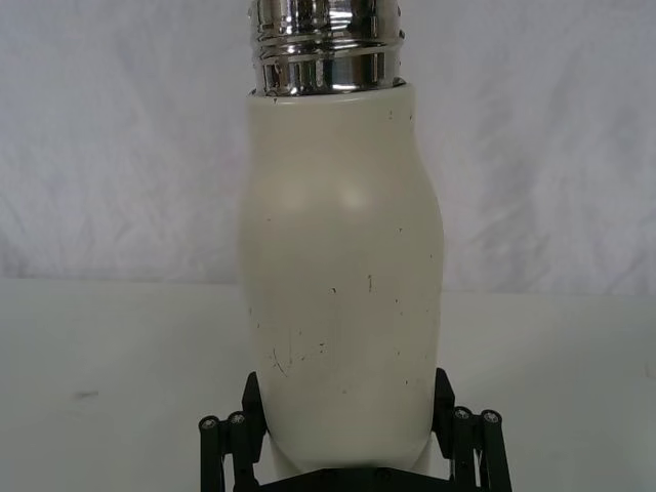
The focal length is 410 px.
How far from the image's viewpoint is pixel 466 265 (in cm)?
44.4

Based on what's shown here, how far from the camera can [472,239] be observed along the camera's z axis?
0.430 metres

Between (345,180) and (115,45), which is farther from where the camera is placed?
(115,45)

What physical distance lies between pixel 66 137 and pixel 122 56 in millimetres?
126

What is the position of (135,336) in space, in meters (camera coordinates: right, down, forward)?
(-0.177, 0.076, 0.362)

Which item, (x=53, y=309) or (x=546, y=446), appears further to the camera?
(x=53, y=309)

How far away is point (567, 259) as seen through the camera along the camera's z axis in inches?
16.82

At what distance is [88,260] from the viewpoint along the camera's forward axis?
53.6 centimetres

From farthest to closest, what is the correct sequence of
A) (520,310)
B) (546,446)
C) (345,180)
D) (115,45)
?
(115,45)
(520,310)
(546,446)
(345,180)

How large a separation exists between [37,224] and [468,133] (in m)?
0.539

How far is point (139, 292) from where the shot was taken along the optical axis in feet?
1.429

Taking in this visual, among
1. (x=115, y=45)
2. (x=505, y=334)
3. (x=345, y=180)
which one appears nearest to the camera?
(x=345, y=180)

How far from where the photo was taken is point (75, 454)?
0.252 m

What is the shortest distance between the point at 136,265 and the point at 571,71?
1.737 ft

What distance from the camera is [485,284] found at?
1.476 feet

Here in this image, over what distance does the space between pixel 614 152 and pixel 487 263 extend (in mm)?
158

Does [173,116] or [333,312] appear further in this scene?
[173,116]

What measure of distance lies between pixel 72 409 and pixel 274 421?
8.88 inches

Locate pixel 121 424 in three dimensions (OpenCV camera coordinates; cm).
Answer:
(-14.2, 11.7, 27.1)

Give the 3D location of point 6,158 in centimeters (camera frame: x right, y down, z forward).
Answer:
(-39.5, -11.5, 48.6)

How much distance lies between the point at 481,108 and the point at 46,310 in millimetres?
478

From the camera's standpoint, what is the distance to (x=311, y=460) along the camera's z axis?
0.139m

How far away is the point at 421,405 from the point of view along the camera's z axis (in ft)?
0.459
